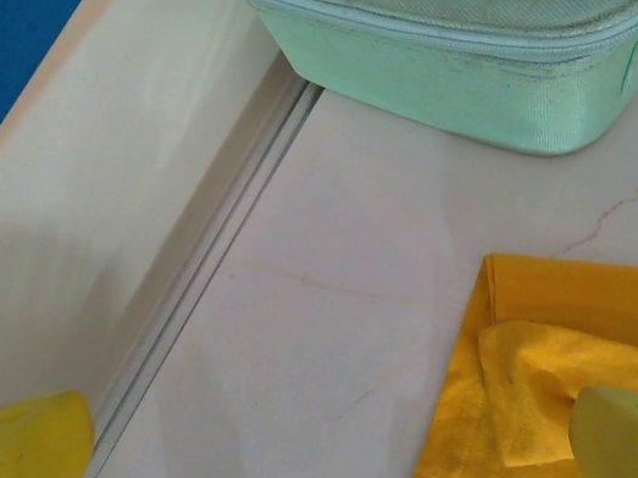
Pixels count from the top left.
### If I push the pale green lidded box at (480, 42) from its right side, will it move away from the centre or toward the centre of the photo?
toward the centre

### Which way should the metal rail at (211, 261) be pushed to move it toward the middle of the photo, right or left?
right

